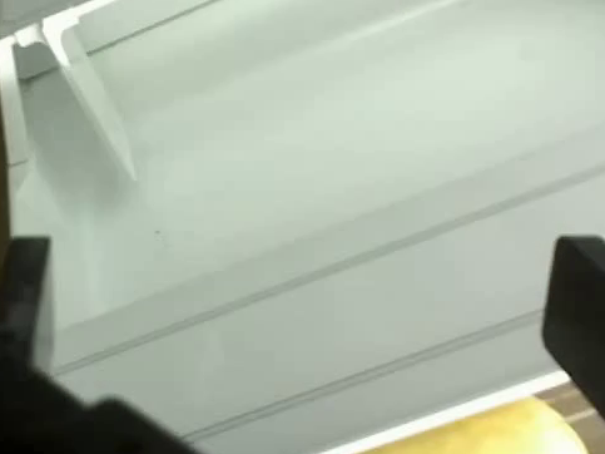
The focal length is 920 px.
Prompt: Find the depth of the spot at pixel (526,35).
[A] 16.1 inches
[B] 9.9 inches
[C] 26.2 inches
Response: [C]

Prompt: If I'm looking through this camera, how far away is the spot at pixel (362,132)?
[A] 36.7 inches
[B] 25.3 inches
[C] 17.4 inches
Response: [B]

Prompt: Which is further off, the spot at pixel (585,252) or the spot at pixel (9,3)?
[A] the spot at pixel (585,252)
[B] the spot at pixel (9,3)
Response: [B]

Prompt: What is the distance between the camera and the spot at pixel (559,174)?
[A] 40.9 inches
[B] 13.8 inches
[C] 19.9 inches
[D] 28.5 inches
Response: [B]

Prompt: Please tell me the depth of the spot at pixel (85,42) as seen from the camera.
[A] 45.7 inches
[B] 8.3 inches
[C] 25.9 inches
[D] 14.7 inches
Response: [C]

